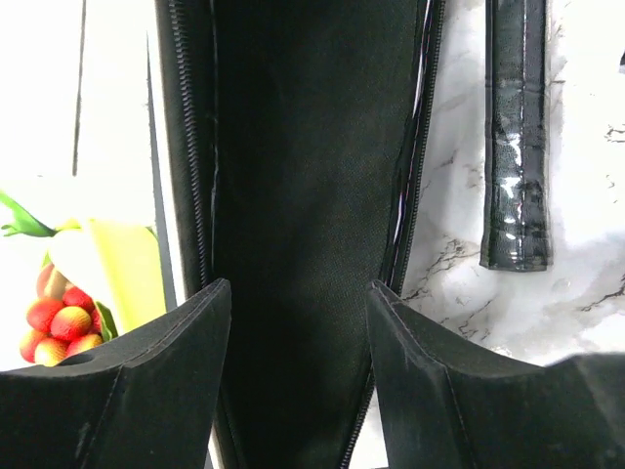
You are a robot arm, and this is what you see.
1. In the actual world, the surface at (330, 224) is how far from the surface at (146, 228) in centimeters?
33.6 cm.
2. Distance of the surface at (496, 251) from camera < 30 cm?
Yes.
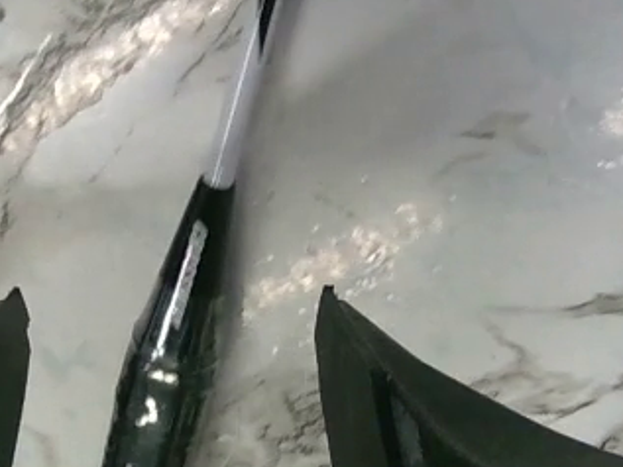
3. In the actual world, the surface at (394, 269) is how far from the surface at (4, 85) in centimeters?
11.2 cm.
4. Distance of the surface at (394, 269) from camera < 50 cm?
Yes.
